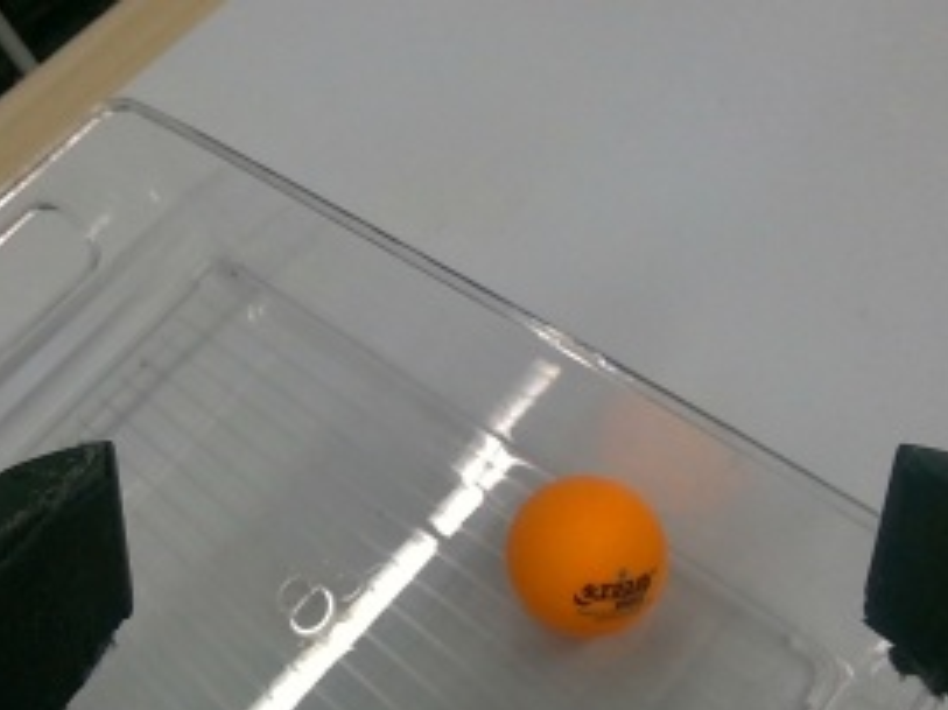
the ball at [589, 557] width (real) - 1.6 in
